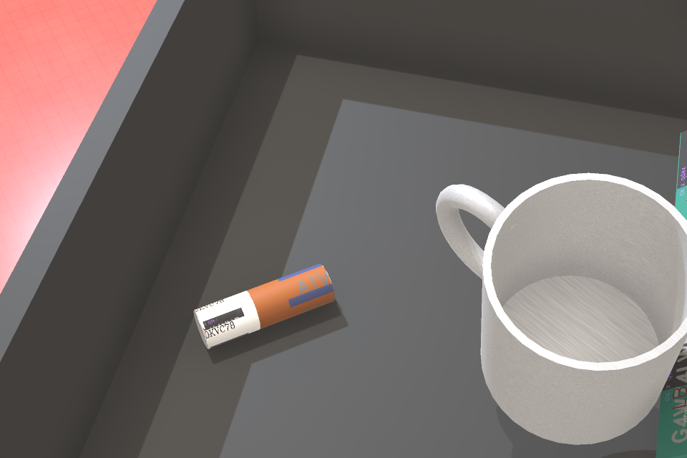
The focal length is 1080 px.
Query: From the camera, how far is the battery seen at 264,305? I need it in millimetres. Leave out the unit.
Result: 542
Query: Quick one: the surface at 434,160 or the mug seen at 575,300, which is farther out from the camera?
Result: surface at 434,160
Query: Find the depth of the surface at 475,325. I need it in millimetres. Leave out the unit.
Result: 557
